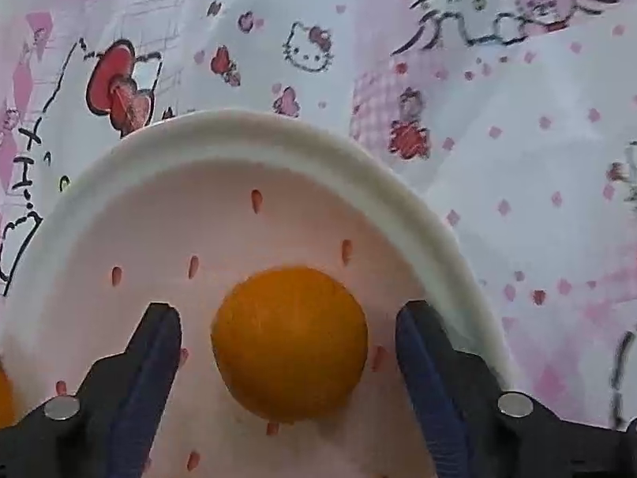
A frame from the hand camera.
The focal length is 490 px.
Question: What's the grasp width for the smaller smooth-skinned orange mandarin at <290, 341>? (Unit: millimetres) No need to be exact. Tell me briefly.
Answer: 42mm

Question: What's the camera's distance to the smaller smooth-skinned orange mandarin at <290, 341>? (Unit: millimetres) No need to be exact. Tell me briefly.
Answer: It's roughly 117mm from the lens.

